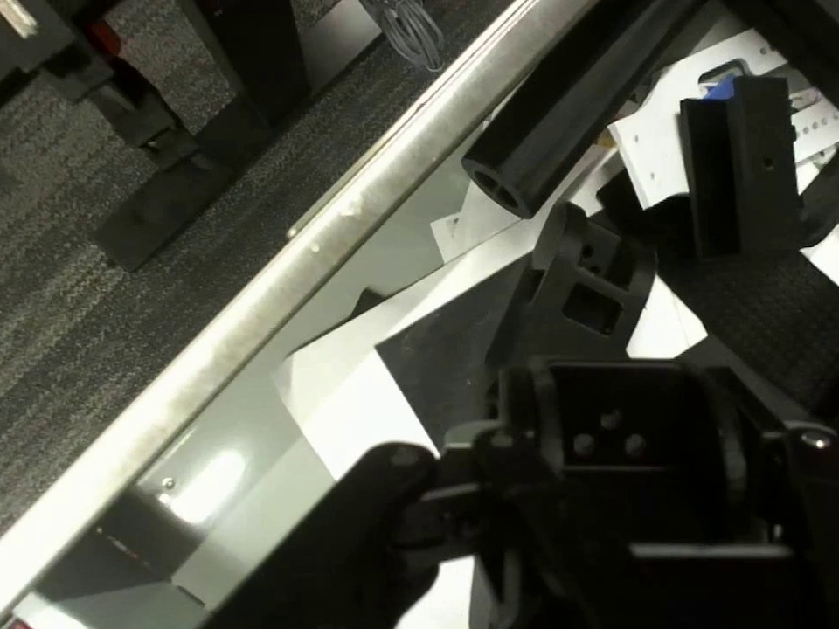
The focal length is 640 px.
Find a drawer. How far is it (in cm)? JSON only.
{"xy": [227, 339], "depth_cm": 20.8}
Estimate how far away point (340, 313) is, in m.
0.286
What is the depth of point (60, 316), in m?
0.888
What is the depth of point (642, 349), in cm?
32.0
